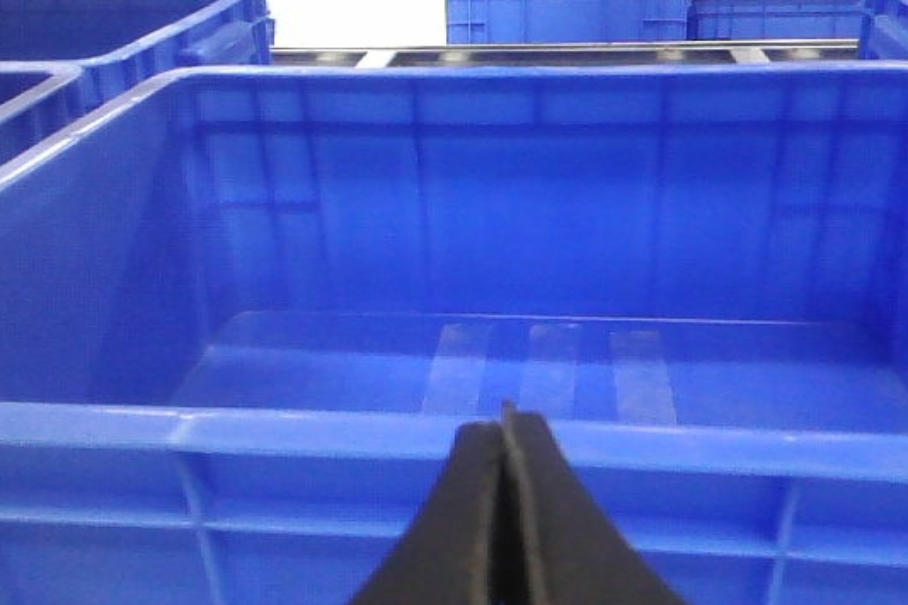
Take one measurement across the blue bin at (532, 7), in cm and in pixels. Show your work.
Actual size ≈ 41.8 cm
Opposite edges: (447, 9), (687, 5)
Apparent size = √((687 - 447)² + (9 - 5)²) = 240 px
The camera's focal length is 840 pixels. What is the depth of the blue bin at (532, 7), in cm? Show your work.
Depth = focal length · actual size / apparent size = 840 · 41.8 / 240 = 146.3 cm
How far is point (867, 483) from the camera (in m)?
0.186
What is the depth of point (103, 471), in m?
0.201
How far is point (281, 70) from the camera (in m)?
0.480
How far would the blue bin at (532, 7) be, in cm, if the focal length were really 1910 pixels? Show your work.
Depth = focal length · actual size / apparent size = 1910 · 41.8 / 240 = 332.7 cm
